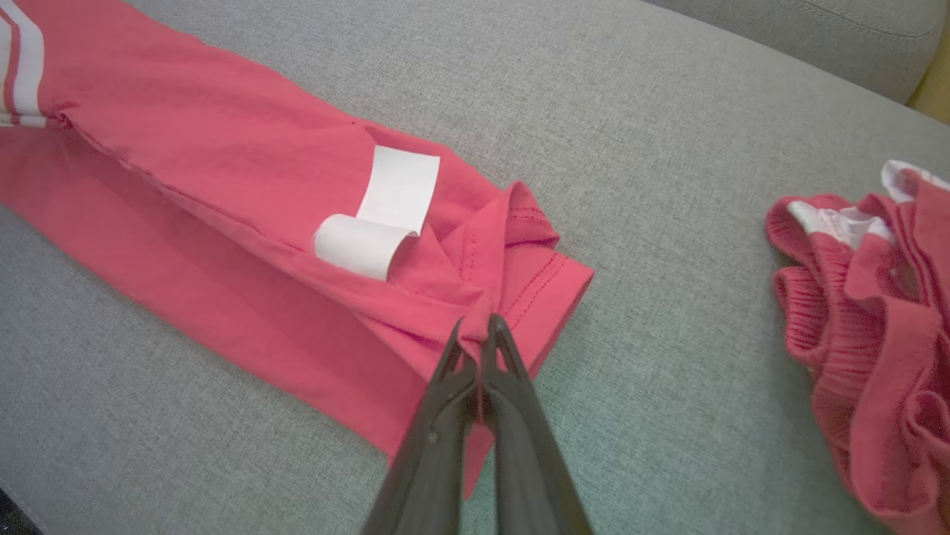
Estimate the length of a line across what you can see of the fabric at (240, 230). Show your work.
Physical span ≈ 12.7 cm
Endpoints: (179, 329), (322, 100)
Apparent span = √((322 − 179)² + (329 − 100)²) = 270 px
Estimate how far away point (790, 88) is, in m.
0.229
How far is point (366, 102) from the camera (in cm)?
20.5
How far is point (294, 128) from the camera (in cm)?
16.9
